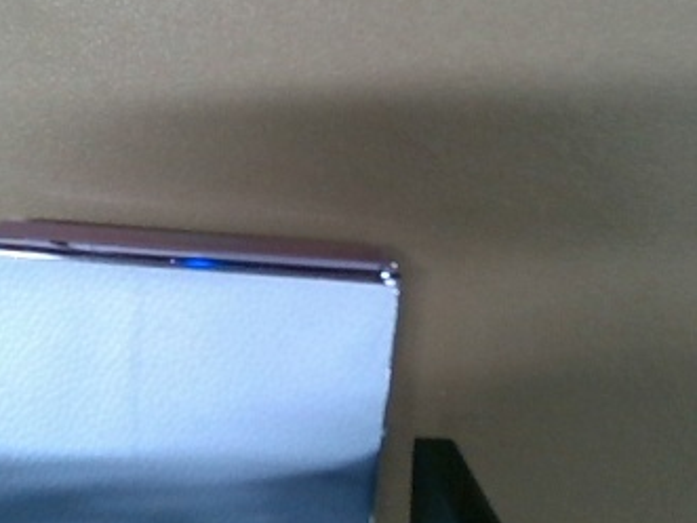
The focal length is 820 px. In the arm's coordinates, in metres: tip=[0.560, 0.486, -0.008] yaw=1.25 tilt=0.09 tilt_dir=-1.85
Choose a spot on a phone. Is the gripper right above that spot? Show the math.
Phone: at (177, 443)
Going straight down, the gripper lands at: (181, 458)
Offset right in the image ≈ 0.002 m
Offset up in the image ≈ 0.012 m
Image right, in the arm's axes = (cos(yaw), sin(yaw)) = (cos(1.25), sin(1.25)) = (0.315, 0.949)
Image up, in the arm's axes = (-sin(yaw), cos(yaw)) = (-0.949, 0.315)
Move = offset right · image right + offset up · image up = 0.002 · (0.315, 0.949) + 0.012 · (-0.949, 0.315) = (-0.011, 0.006) m
Goal = tip + move = (0.560, 0.486) + (-0.011, 0.006) = (0.549, 0.492) m
Distance to move = √((-0.011)² + 0.006²) = 0.013 m
Lined up (within 0.02 m)? 0.013 < 0.02, so yes
